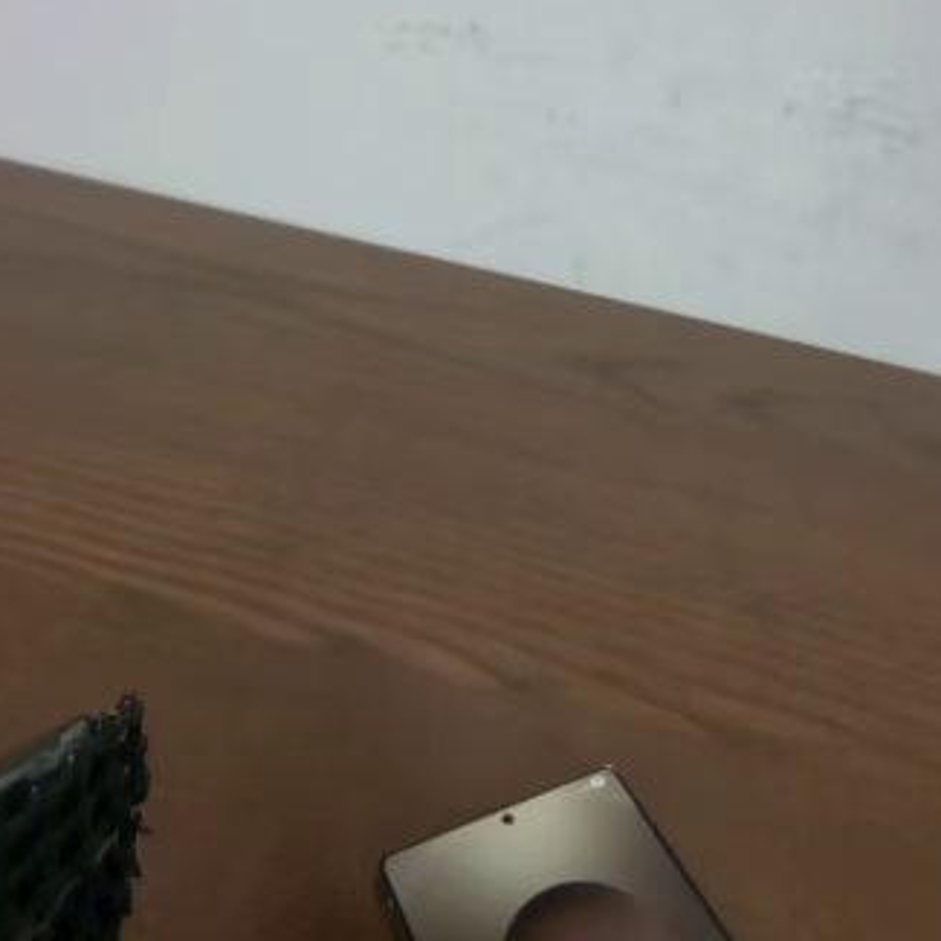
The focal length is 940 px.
The gripper should point straight at the phone. How far must it move in each in-plane direction?
Adjust 13mm to the left and 145mm down.
In the approach direction, what's the distance between the fingertips and the phone?
Still 103mm.
